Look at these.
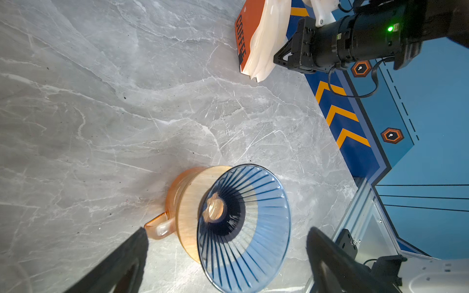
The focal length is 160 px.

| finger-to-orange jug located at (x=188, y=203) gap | 86 mm |
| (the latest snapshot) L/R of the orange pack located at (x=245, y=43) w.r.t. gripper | right |
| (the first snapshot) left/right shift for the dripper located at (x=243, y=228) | 19 mm to the right |
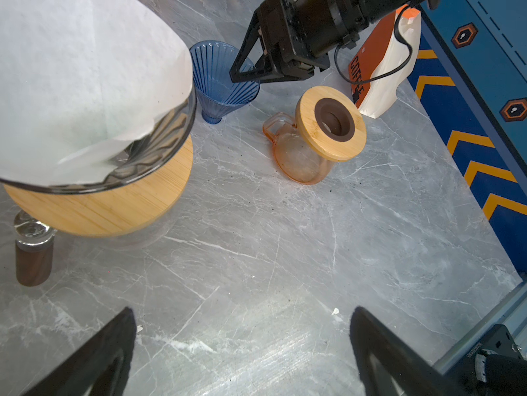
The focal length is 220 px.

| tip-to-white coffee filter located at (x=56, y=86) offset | 109 mm to the left / 82 mm up / 82 mm forward |
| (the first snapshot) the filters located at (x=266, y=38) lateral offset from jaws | 75 mm to the right |
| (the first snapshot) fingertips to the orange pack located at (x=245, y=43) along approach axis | 335 mm |
